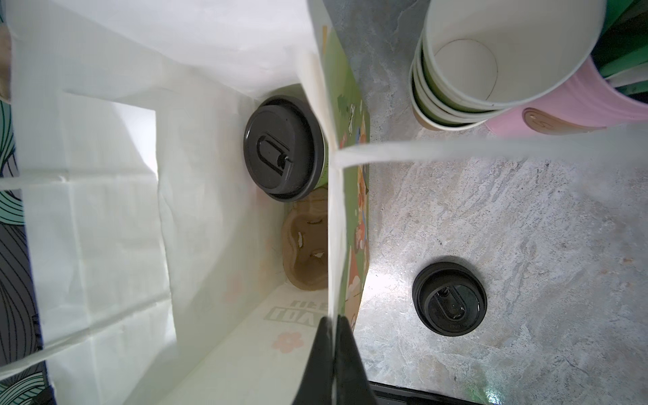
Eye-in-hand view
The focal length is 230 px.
Input: If the camera were rotated 180 degrees about its viewing axis, would the black lid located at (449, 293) appear to the right of the gripper?
[A] yes [B] no
Output: B
Input: If the frame stays fixed, which way must the picture move to put the black lid in the centre, left or right?
[A] left [B] right
Output: A
